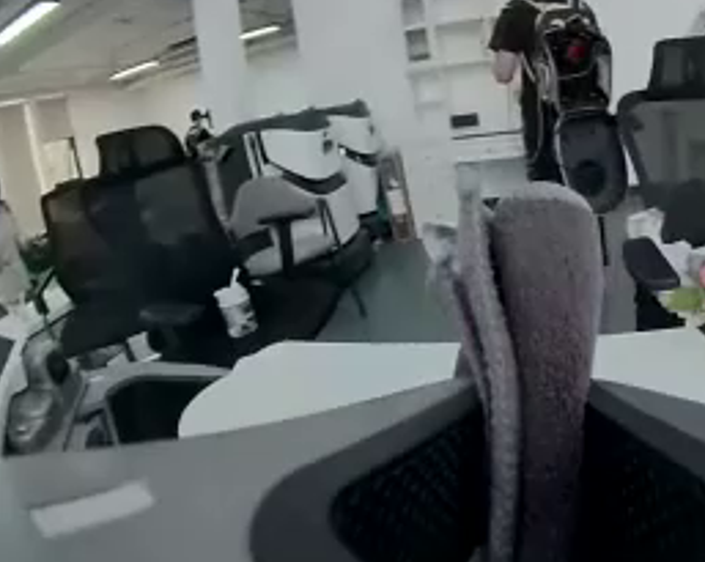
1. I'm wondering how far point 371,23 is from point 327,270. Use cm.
Around 201.8 cm.
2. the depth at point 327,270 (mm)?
Maybe 2460 mm.
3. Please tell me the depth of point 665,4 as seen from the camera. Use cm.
198.5 cm, roughly.
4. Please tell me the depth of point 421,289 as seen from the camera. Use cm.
Roughly 236.4 cm.
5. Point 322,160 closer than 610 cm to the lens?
Yes.
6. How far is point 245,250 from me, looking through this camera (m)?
2.293 m, roughly.
